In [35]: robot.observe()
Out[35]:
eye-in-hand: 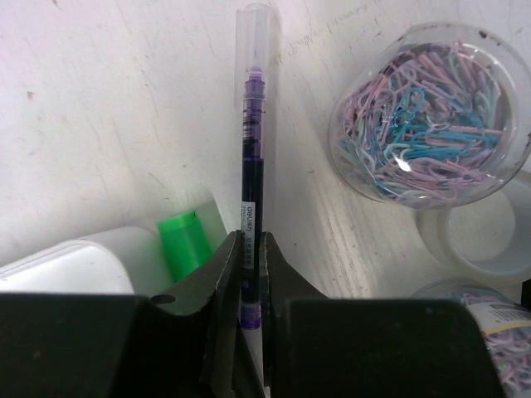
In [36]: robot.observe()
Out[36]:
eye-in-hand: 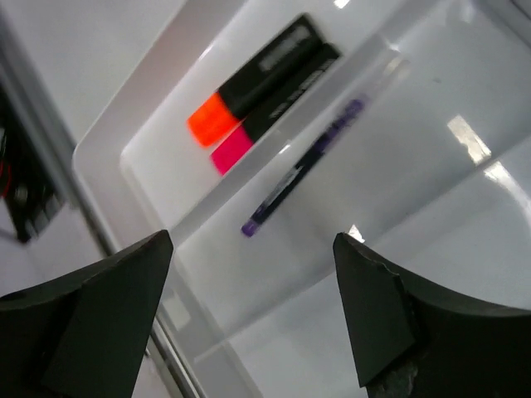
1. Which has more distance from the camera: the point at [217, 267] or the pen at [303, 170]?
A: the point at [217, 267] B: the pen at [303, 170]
A: the point at [217, 267]
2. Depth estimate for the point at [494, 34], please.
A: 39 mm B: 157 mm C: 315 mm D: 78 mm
B: 157 mm
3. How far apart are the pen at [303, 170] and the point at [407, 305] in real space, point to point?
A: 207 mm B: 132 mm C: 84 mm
B: 132 mm
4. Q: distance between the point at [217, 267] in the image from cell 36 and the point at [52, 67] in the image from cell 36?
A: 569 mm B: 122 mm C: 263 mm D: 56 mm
C: 263 mm
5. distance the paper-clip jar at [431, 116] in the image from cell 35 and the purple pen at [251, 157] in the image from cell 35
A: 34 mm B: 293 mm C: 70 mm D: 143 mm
C: 70 mm
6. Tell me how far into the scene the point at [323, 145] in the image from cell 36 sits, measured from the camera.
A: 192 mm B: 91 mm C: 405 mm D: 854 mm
A: 192 mm
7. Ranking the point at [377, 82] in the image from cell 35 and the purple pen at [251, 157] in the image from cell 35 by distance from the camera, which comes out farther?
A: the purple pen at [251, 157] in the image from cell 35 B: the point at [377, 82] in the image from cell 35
A: the purple pen at [251, 157] in the image from cell 35
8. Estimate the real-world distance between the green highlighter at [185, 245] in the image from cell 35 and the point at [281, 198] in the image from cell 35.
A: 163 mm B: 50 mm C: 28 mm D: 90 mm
B: 50 mm
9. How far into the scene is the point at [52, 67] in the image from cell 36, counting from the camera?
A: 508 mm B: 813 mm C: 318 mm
C: 318 mm
